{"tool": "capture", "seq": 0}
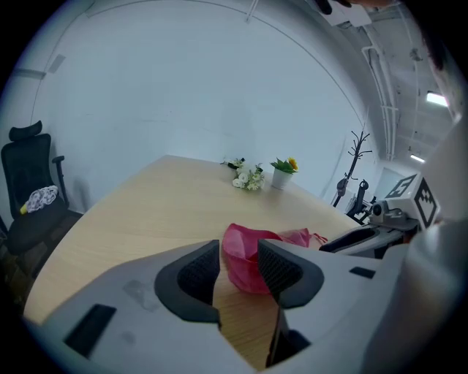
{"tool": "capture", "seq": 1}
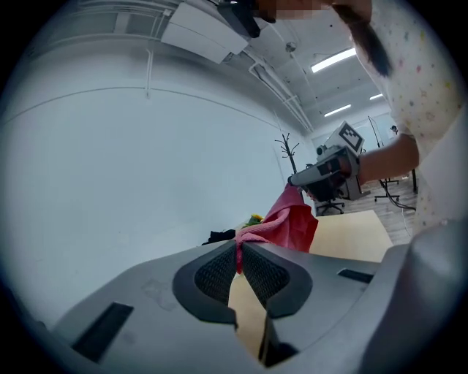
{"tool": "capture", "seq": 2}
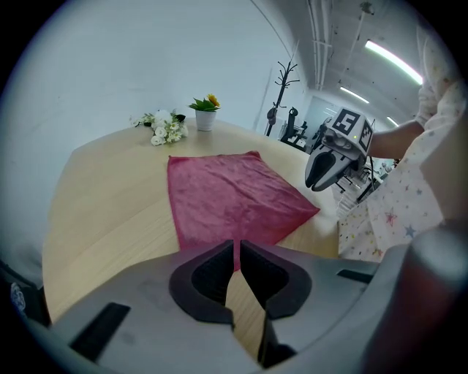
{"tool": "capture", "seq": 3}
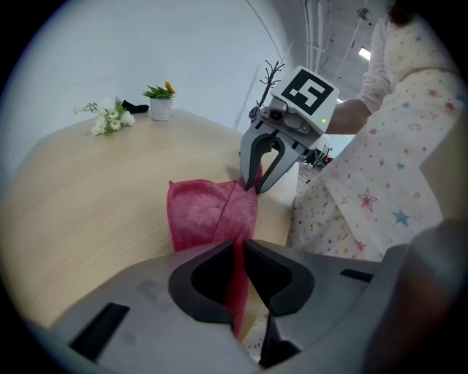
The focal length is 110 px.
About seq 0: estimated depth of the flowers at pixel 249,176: 0.423m
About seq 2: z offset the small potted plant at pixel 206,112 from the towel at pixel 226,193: 0.228m
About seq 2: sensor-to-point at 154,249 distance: 0.112m
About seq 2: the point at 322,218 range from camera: 0.207m
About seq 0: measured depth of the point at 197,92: 0.554m
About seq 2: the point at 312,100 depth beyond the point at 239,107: 2.127m
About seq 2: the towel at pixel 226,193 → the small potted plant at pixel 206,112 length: 0.438m
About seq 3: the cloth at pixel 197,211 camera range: 0.134m
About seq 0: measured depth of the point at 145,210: 0.185m
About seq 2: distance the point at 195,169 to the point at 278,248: 0.240m
